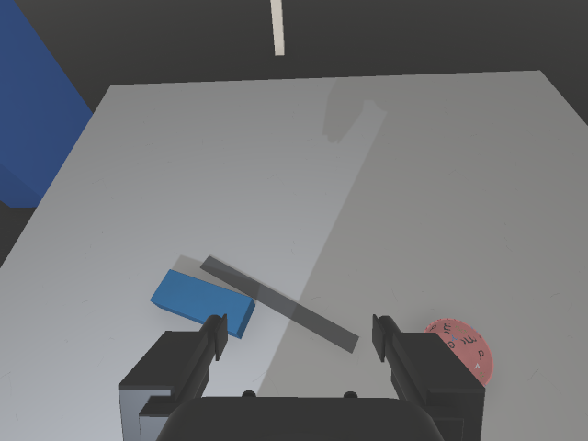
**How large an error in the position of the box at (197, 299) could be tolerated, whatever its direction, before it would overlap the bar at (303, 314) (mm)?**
8

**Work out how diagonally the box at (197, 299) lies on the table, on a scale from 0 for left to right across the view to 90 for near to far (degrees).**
20

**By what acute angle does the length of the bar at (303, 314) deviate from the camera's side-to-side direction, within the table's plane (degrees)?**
29

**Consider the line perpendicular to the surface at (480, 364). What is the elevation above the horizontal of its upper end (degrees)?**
26

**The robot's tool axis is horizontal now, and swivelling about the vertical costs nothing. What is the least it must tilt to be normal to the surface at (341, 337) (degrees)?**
90

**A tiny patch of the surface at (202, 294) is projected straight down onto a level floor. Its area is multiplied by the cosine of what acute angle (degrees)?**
0

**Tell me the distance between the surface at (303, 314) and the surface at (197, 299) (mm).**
149

